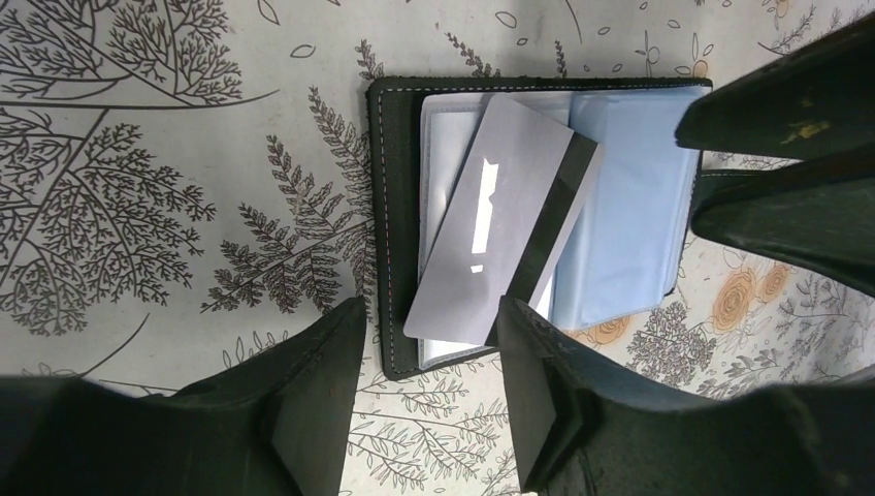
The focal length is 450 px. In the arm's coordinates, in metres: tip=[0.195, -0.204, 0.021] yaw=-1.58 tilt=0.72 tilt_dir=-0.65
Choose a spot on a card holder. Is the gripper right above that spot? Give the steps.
Card holder: at (396, 93)
Spot straight below the gripper: (427, 303)
Offset right in the picture ≈ -0.009 m
Offset up in the picture ≈ 0.068 m
Picture right, in the arm's axes = (cos(yaw), sin(yaw)) = (cos(-1.58), sin(-1.58)) = (-0.009, -1.000)
Picture up, in the arm's axes = (-sin(yaw), cos(yaw)) = (1.000, -0.009)
Move = offset right * picture right + offset up * picture up = -0.009 * (-0.009, -1.000) + 0.068 * (1.000, -0.009) = (0.068, 0.008) m
New position = tip + move = (0.195, -0.204) + (0.068, 0.008) = (0.263, -0.196) m
Distance to move = sqrt(0.068^2 + 0.008^2) = 0.068 m
Lined up (within 0.02 m)? 0.068 >= 0.02, so no
